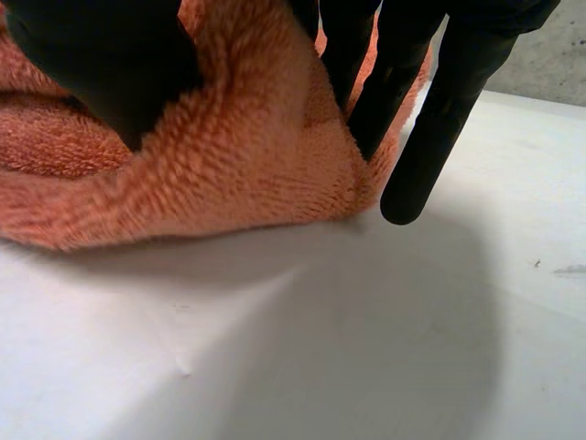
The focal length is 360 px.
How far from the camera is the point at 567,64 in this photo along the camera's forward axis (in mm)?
491

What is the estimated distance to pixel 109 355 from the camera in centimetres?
16.3

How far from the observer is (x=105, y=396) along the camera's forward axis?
14.9cm

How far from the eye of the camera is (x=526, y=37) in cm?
50.6

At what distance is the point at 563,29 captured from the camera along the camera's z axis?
48.1cm

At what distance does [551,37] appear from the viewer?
0.49 metres

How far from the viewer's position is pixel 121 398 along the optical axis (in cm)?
14.8
